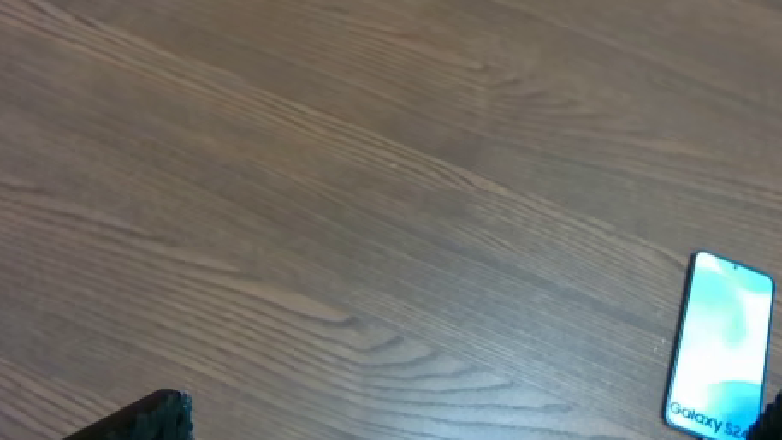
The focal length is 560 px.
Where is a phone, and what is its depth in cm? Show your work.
Position in the image: (719, 365)
Endpoints: (707, 436), (738, 264)
Span in pixels = sqrt((738 - 707)^2 + (436 - 264)^2) = 175 px
Physical span ≈ 15.2 cm
Depth = focal length * physical span / span in pixels = 560 * 15.2 / 175 = 48.6 cm
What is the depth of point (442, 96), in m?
0.530
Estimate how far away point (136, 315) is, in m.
0.409
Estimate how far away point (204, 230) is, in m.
0.444
